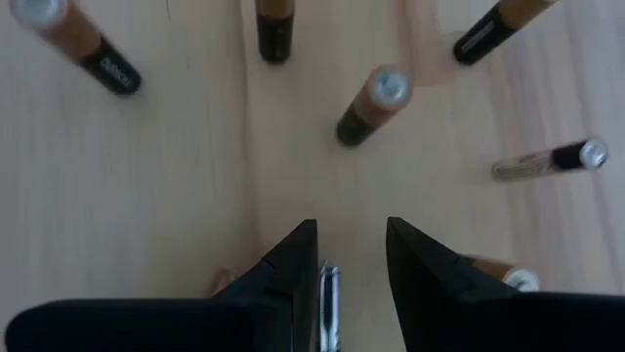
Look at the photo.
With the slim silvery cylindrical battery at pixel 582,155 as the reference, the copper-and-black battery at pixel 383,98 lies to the left in the picture.
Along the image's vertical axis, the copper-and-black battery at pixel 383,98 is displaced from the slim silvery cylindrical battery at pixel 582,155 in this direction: up.
